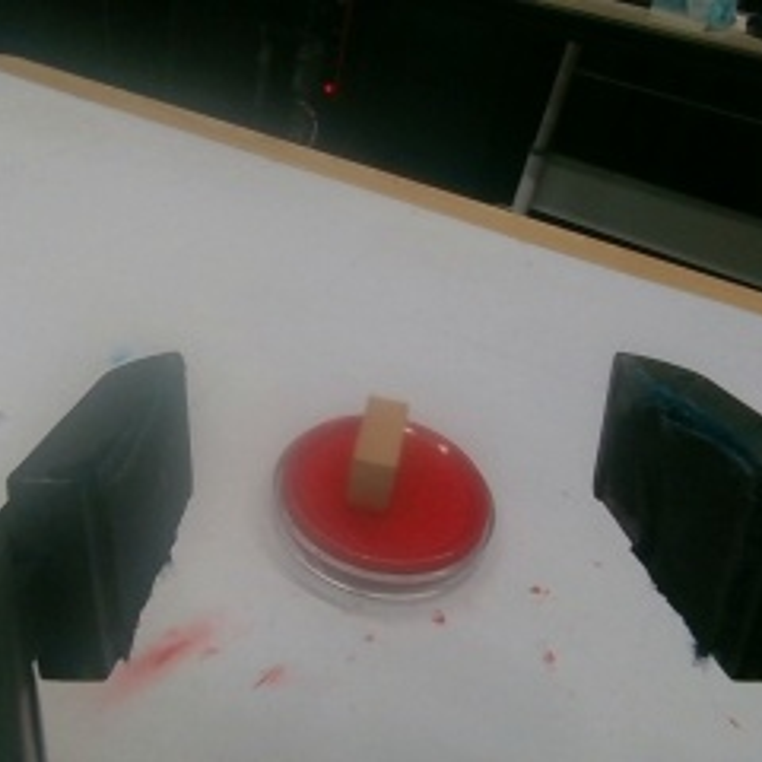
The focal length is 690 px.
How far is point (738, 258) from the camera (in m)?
1.548
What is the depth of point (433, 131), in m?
1.780
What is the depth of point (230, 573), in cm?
22.6
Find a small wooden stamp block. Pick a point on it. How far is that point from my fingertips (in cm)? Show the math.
Where the fingertips would meet: pixel (395, 433), depth: about 11.2 cm
Small wooden stamp block: pixel (379, 455), depth: about 22.6 cm
Forward = object depth - fingertip depth = 22.6 - 11.2 = 11.4 cm
Right of the fingertips: about 0.4 cm
Down from the fingertips: about 1.6 cm
Total distance = sqrt(forward^2 + right^2 + down^2) = sqrt(11.4^2 + 0.4^2 + 1.6^2) = 11.5 cm
